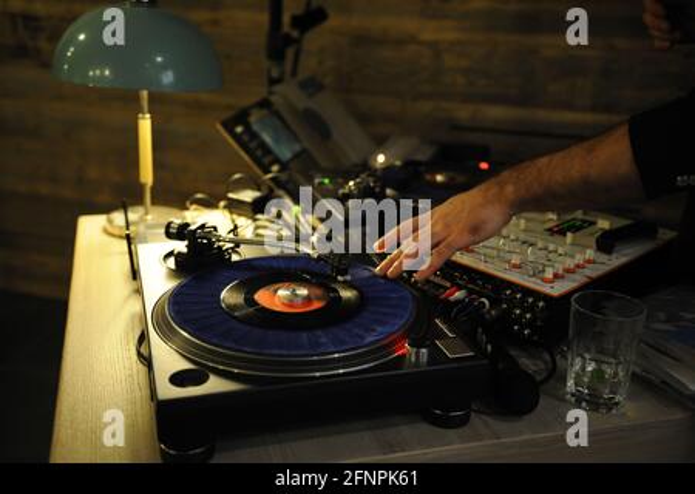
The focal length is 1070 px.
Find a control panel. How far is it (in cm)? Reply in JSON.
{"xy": [561, 249], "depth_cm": 152.7}
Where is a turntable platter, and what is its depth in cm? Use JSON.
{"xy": [286, 318], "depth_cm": 127.0}
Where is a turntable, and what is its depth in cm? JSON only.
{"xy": [291, 349], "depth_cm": 120.1}
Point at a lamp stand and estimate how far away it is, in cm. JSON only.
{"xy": [144, 179], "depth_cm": 191.0}
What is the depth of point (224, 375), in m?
1.183
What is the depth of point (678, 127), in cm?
128.3
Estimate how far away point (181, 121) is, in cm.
254.1
